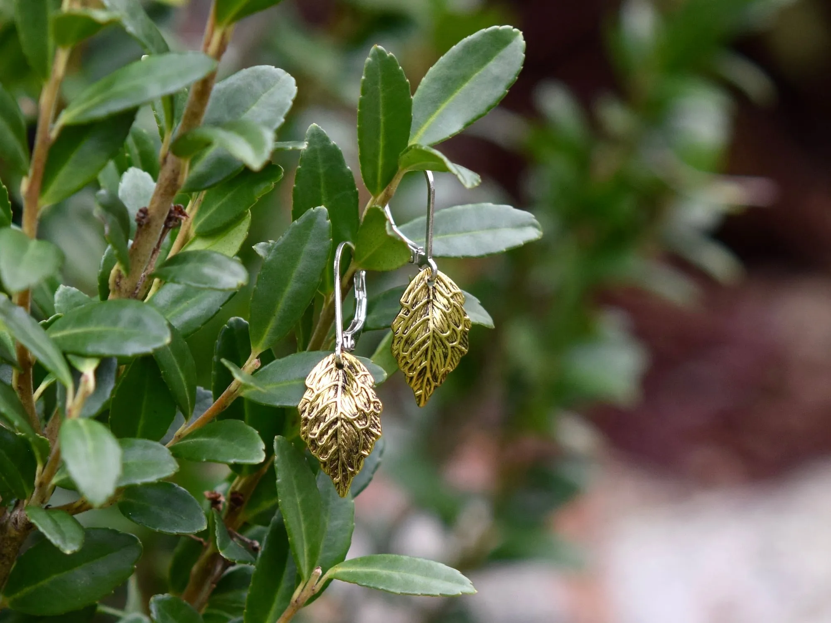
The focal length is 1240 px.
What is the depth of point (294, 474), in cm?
18.1
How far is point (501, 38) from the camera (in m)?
0.190
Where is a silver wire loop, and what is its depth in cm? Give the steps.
Position in the image: (360, 307)
Endpoints: (341, 364), (350, 242)
Size in the image = √((350 − 341)² + (364 − 242)²) = 122 px
Real size ≈ 1.9 cm
Distance from the camera = focal length × real size ÷ size in the image = 1240 × 1.9 ÷ 122 = 19.3 cm
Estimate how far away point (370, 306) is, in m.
0.201
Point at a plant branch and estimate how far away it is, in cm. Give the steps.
Position in the image: (169, 173)
Endpoints: (124, 295), (212, 6)
Size in the image = √((212 − 124)² + (295 − 6)²) = 302 px
Real size ≈ 4.3 cm
Distance from the camera = focal length × real size ÷ size in the image = 1240 × 4.3 ÷ 302 = 17.7 cm
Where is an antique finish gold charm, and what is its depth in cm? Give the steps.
Position in the image: (342, 393)
Endpoints: (337, 491), (350, 244)
Size in the image = √((350 − 337)² + (491 − 244)²) = 247 px
Real size ≈ 3.6 cm
Distance from the camera = focal length × real size ÷ size in the image = 1240 × 3.6 ÷ 247 = 18.1 cm
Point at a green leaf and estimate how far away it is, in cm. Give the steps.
Position in the image: (136, 85)
Endpoints: (58, 117), (209, 57)
Size in the image = √((209 − 58)² + (117 − 57)²) = 162 px
Real size ≈ 2.1 cm
Distance from the camera = focal length × real size ÷ size in the image = 1240 × 2.1 ÷ 162 = 16.1 cm
